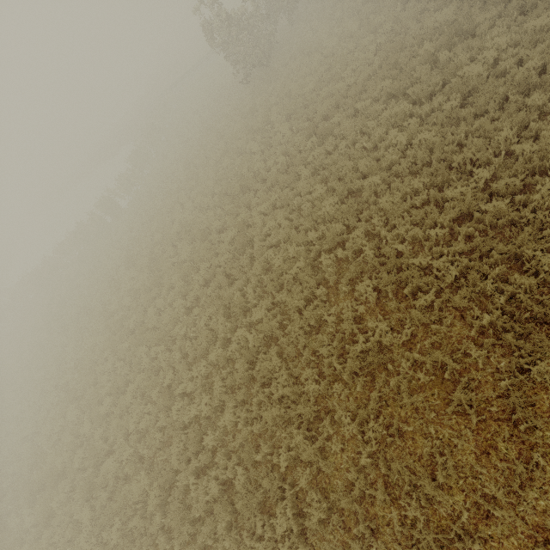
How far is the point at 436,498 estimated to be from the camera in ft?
15.9

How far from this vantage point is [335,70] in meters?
14.2

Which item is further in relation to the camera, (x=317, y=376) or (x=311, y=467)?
(x=317, y=376)

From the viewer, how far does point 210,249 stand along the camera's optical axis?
1248 cm

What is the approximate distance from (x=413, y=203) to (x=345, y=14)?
53.2 ft

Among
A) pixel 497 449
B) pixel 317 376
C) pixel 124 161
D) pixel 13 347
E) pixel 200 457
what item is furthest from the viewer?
pixel 124 161

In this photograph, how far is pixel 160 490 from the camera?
28.0 ft

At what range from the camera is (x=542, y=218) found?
19.4ft

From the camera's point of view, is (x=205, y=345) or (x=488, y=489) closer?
(x=488, y=489)

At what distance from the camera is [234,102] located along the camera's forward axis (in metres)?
20.3

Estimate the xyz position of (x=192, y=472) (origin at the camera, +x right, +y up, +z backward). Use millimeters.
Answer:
(-2427, -5833, -8133)

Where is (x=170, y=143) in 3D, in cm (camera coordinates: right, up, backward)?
(-977, 1226, -2573)

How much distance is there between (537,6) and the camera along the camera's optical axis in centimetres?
888

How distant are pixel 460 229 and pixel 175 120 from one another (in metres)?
31.2

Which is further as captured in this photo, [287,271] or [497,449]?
[287,271]

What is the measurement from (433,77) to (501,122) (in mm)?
3622

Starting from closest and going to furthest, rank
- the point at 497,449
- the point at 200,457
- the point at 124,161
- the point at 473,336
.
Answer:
1. the point at 497,449
2. the point at 473,336
3. the point at 200,457
4. the point at 124,161

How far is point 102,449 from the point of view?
10.7m

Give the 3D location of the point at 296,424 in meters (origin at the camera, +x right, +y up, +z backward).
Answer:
(0.54, -3.85, -7.07)
